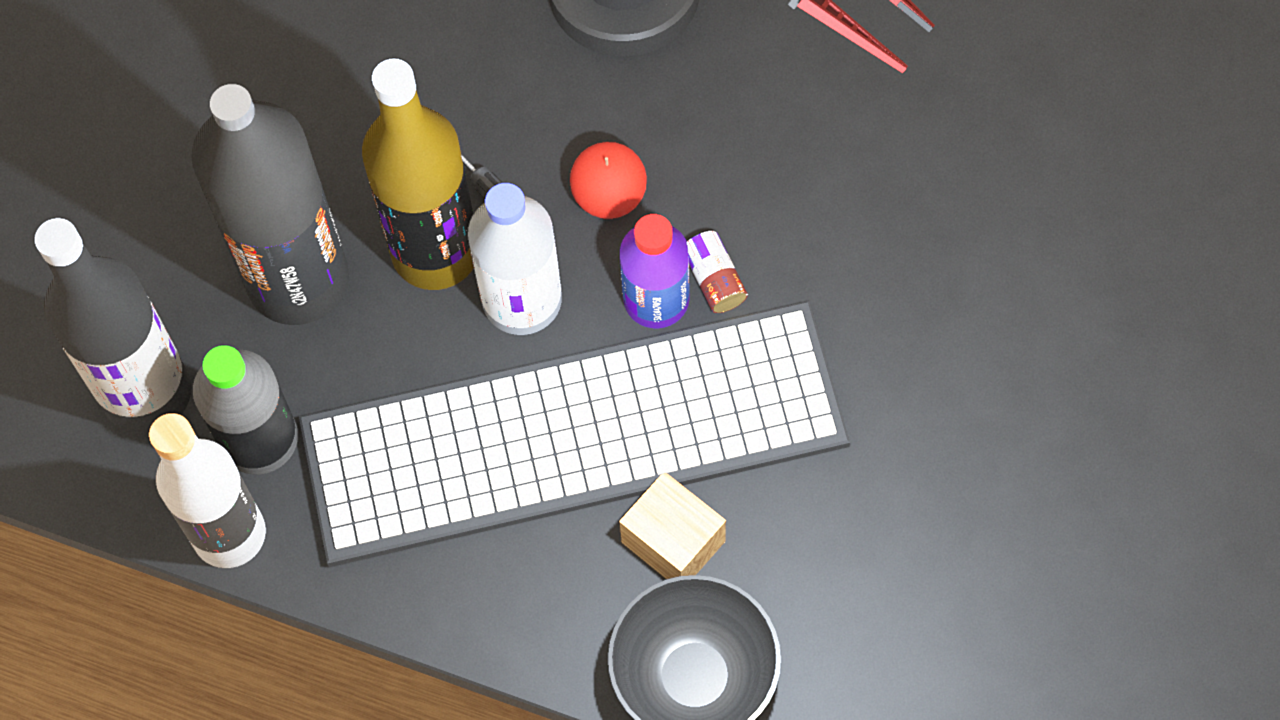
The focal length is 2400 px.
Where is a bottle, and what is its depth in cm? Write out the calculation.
Position in the image: (418, 183)
Edges: (370, 183), (462, 164)
Size in the image = sqrt((462 - 370)**2 + (183 - 164)**2) = 94 px
True size ~ 7.3 cm
Distance = focal length * true size / size in the image = 2400 * 7.3 / 94 = 186.4 cm
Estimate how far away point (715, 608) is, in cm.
189.9
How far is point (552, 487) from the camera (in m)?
1.946
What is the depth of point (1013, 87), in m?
2.093
